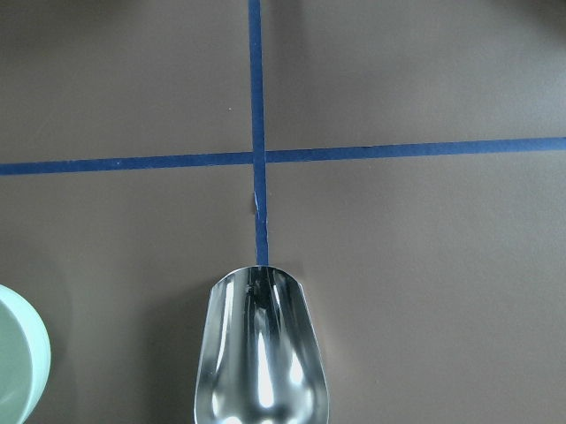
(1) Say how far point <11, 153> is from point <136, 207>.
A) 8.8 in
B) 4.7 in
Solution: B
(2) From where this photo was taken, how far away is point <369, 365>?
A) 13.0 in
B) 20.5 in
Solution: A
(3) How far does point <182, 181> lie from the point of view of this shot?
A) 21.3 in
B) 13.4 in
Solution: B
